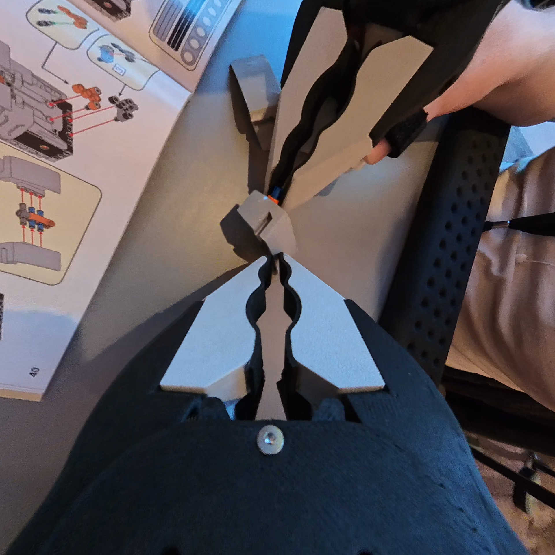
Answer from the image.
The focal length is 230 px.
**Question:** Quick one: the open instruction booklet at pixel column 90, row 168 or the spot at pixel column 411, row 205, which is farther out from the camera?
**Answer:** The spot at pixel column 411, row 205 is further away.

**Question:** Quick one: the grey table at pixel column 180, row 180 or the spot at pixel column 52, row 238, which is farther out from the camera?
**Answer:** The grey table at pixel column 180, row 180 is further away.

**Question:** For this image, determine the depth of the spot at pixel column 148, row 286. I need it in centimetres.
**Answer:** Looks like 13.4cm.

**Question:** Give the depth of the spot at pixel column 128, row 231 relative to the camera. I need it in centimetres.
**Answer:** I'd estimate 12.9cm.

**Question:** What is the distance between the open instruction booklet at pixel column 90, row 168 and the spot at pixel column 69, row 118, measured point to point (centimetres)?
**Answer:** approx 2.1cm

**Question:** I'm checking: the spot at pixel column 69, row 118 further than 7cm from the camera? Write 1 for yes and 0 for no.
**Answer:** 1

